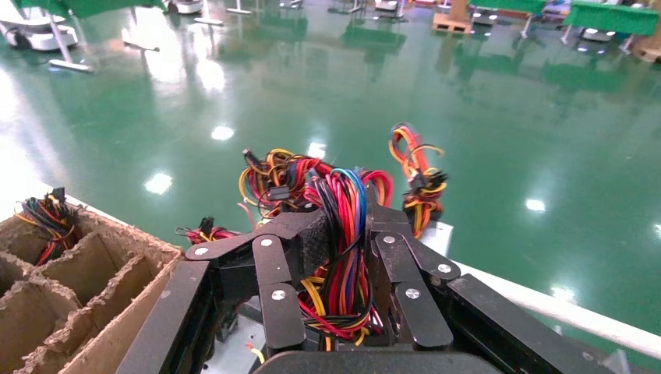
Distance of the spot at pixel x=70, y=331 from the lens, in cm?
around 36.0 centimeters

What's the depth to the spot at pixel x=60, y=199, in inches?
around 18.5 inches

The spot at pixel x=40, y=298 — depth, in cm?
around 43.2 centimeters

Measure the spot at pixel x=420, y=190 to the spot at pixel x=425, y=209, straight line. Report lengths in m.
around 0.023 meters

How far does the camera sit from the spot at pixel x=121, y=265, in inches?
around 19.0 inches

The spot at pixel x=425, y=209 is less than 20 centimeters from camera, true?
nope

